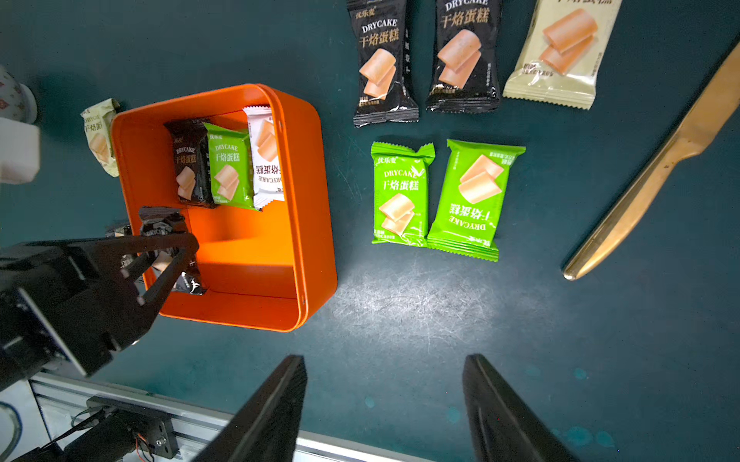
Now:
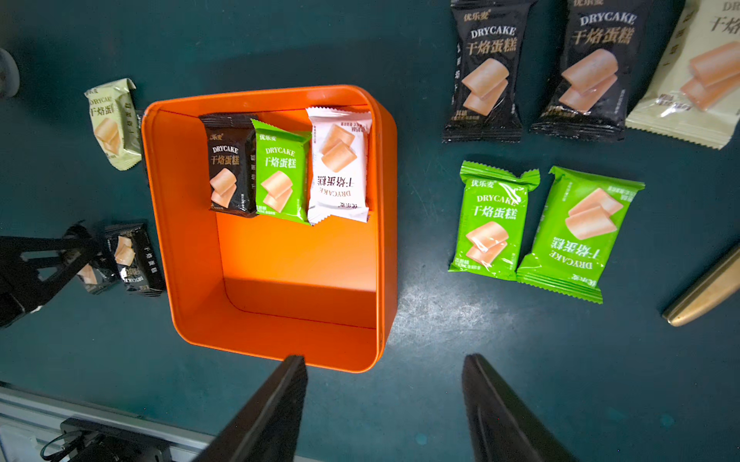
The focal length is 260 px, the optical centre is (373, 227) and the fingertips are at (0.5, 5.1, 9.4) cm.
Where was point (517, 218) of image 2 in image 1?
[419, 189]
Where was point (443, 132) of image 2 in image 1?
[353, 118]
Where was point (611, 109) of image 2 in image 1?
[483, 82]
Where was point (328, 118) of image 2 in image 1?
[260, 115]
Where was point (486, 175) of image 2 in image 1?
[389, 153]
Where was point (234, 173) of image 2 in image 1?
[193, 170]
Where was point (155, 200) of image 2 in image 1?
[127, 197]
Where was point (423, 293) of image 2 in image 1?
[357, 265]
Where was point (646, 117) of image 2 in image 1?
[520, 86]
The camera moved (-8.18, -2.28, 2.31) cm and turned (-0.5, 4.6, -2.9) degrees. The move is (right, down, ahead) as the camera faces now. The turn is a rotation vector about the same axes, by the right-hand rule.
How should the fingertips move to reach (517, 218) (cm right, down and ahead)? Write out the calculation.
Same point in image 1: (419, 189)
Lens distortion: small
Corrected for the turn = (419, 189) rotated by (0.5, -4.6, 2.9) degrees = (400, 189)
Parallax in x = 400 - 517 = -117 px
Pixels from centre = 400 - 373 = 27 px
Depth = (focal length · move right - pixels from centre · move ahead) / parallax = (260 · (-8.18) - 27 · 2.31) / (-117) = (-2126.8 - 62.37) / (-117) = -2189.17 / (-117) = 18.7 cm
Right of the camera = (x - centre x) · depth / focal length = (517 - 373) · 18.7 / 260 = 10.4 cm
Down from the camera = (y - centre y) · depth / focal length = (218 - 227) · 18.7 / 260 = -0.6 cm
From the fingertips = (right, down, depth) - fingertips = (10.4, -0.6, 18.7) - (0.5, 5.1, 9.4) = (9.9, -5.7, 9.3) cm
Between the fingers? no
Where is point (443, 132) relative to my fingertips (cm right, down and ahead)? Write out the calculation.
Same point in image 1: (353, 118)
Lens distortion: small
Corrected for the turn = (353, 118) rotated by (0.5, -4.6, 2.9) degrees = (337, 113)
Parallax in x = 337 - 443 = -106 px
Pixels from centre = 337 - 373 = -36 px
Depth = (focal length · move right - pixels from centre · move ahead) / parallax = (260 · (-8.18) - (-36) · 2.31) / (-106) = (-2126.8 - (-83.16)) / (-106) = -2043.64 / (-106) = 19.3 cm
Right of the camera ≈ 5.2 cm
Down from the camera ≈ -6.6 cm
From the fingertips = (right, down, depth) - fingertips = (5.2, -6.6, 19.3) - (0.5, 5.1, 9.4) = (4.7, -11.7, 9.9) cm
Between the fingers? no
